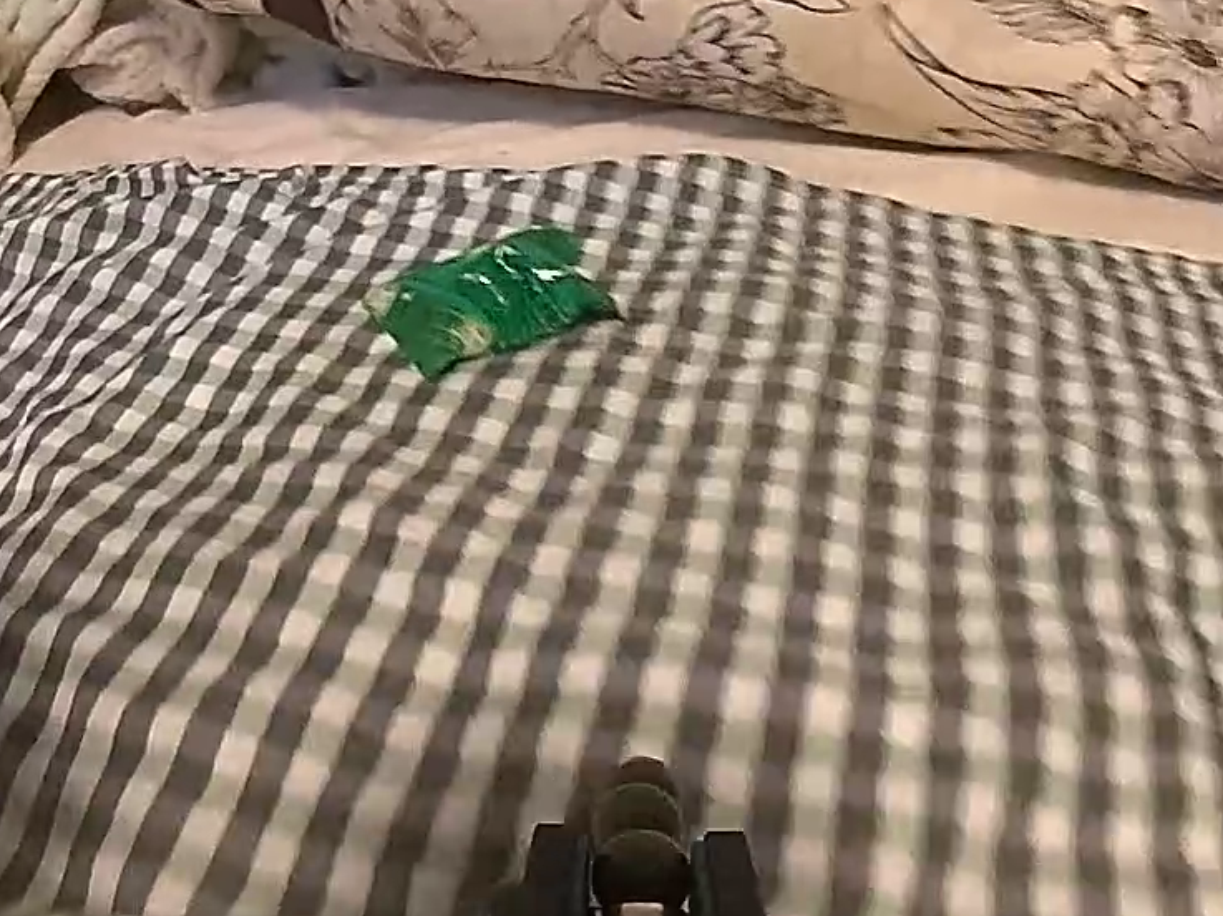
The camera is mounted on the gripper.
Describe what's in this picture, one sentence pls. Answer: A shiny green packet lies on a dark-and-white checkered cloth, with a floral-patterned fabric item behind it and part of a gripper at the bottom edge.
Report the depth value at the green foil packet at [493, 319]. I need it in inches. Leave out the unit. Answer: 13.5
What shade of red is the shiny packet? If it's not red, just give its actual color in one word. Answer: Green
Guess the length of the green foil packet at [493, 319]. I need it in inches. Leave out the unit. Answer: 2.9
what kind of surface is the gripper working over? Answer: It's over a bed or similar soft surface covered with a checkered cloth.
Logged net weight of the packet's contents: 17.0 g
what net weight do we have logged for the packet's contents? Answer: 17.0 g
